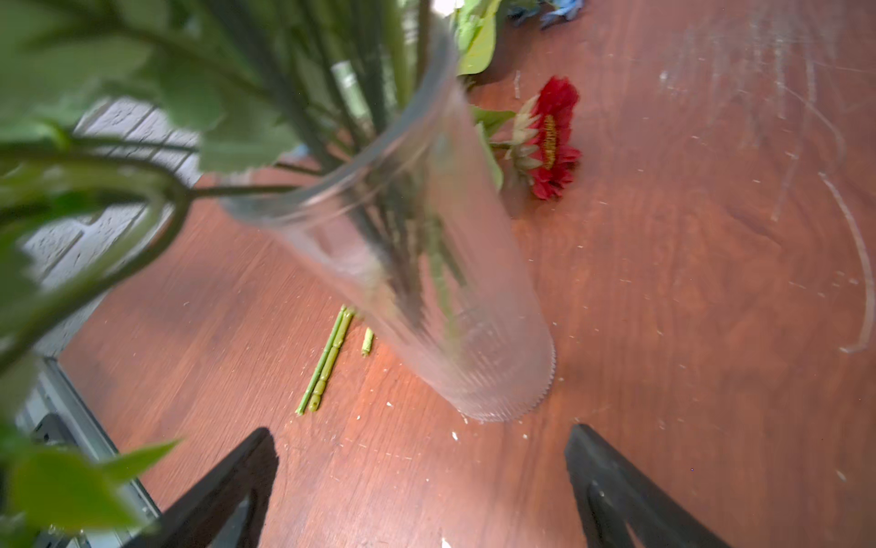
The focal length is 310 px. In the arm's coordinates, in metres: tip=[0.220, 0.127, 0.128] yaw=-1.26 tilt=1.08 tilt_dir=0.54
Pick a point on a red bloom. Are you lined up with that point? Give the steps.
Red bloom: pixel (558, 156)
Spot straight below the gripper: (500, 464)
Error right in the picture ≈ 0.078 m
Error up in the picture ≈ 0.210 m
Picture right, in the arm's axes = (cos(yaw), sin(yaw)) = (cos(-1.26), sin(-1.26)) = (0.306, -0.952)
Picture up, in the arm's axes = (-sin(yaw), cos(yaw)) = (0.952, 0.306)
Move = error right × picture right + error up × picture up = 0.078 × (0.306, -0.952) + 0.210 × (0.952, 0.306) = (0.224, -0.010) m
Goal = tip + move = (0.220, 0.127) + (0.224, -0.010) = (0.444, 0.117) m
Distance to move = √(0.224² + (-0.010)²) = 0.224 m
Lined up (within 0.02 m)? 0.224 ≥ 0.02, so no
